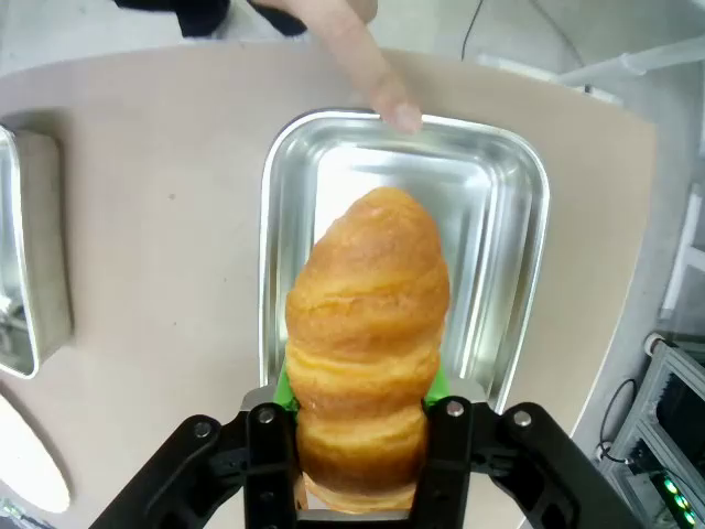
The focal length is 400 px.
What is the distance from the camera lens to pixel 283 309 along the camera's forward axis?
8.15 inches

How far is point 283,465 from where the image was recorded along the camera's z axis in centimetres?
8.4

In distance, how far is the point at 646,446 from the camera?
1.068 m

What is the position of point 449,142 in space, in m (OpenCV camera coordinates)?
(0.049, -0.066, 0.192)

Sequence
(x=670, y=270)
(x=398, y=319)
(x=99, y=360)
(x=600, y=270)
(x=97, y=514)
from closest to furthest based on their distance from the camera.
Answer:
(x=398, y=319) → (x=600, y=270) → (x=99, y=360) → (x=97, y=514) → (x=670, y=270)

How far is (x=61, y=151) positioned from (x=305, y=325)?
0.827 feet

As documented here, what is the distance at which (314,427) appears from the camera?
0.338 ft

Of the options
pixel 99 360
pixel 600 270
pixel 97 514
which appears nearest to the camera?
pixel 600 270

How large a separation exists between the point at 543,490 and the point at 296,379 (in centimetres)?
7.2

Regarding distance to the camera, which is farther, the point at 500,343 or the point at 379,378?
the point at 500,343

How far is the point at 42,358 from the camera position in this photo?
222 millimetres

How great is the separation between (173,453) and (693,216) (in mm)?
1445

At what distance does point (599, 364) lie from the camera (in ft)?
0.799

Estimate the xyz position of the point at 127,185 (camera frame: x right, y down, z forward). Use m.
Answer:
(-0.148, -0.057, 0.229)

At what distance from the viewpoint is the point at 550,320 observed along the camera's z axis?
236mm

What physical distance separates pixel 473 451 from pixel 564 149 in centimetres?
18.7

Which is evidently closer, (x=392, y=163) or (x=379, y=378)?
(x=379, y=378)

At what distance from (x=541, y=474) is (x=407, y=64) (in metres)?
0.202

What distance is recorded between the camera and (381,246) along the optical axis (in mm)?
100

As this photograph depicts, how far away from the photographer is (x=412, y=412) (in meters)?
0.103

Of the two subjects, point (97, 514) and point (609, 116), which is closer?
point (609, 116)

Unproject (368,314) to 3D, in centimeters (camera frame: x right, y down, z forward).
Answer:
(0.4, 1.0, 9.8)

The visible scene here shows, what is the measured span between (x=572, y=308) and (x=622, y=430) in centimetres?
133.1
